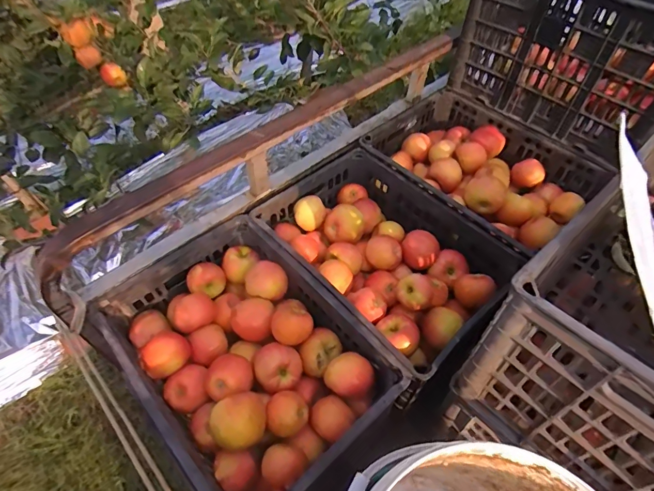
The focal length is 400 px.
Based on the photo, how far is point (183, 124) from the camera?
130.8cm

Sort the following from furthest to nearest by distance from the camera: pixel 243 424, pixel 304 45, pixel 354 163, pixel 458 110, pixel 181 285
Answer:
pixel 304 45, pixel 458 110, pixel 354 163, pixel 181 285, pixel 243 424

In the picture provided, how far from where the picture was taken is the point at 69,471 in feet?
4.13

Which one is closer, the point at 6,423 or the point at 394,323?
the point at 394,323

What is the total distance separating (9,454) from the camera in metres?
1.30

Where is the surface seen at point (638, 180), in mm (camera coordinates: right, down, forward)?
(428, -90, 543)

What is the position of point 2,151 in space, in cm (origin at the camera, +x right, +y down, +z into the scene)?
(-114.3, -33.2, 139.3)

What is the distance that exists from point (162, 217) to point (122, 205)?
119.7 centimetres

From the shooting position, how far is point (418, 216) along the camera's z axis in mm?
952

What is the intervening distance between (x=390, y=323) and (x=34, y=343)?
4.823ft

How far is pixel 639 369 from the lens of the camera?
35.8 centimetres

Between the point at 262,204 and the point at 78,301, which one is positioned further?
the point at 262,204

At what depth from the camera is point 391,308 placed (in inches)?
31.79

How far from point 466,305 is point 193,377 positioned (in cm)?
55.2

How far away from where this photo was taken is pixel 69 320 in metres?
0.70

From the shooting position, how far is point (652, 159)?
62.9 cm

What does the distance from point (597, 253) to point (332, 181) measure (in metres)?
0.58

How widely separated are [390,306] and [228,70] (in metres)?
0.96

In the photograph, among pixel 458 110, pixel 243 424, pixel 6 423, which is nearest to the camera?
pixel 243 424

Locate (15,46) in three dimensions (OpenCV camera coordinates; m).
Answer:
(-1.171, -0.747, 1.487)

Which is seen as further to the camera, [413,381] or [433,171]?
[433,171]

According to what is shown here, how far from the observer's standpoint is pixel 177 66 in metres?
1.31

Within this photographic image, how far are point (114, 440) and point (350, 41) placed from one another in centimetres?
154.0
